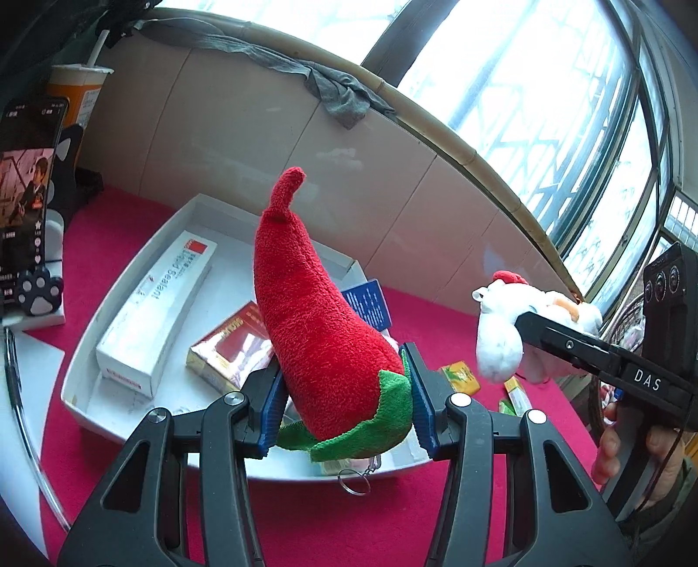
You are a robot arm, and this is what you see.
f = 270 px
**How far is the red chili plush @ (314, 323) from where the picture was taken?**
Approximately 94 mm.

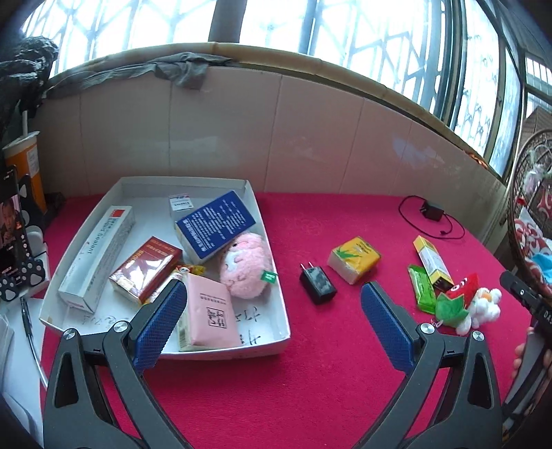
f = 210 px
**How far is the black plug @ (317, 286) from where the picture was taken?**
Approximately 238 mm.

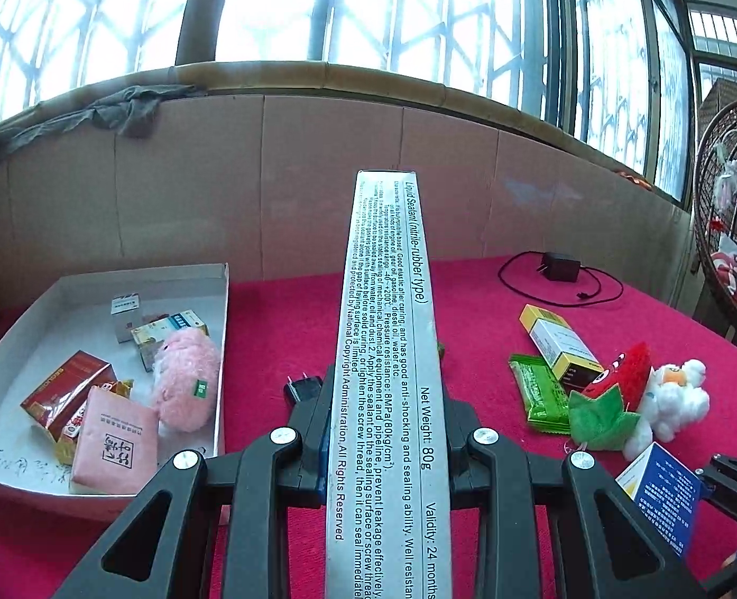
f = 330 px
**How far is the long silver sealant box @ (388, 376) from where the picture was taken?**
Approximately 83 mm.

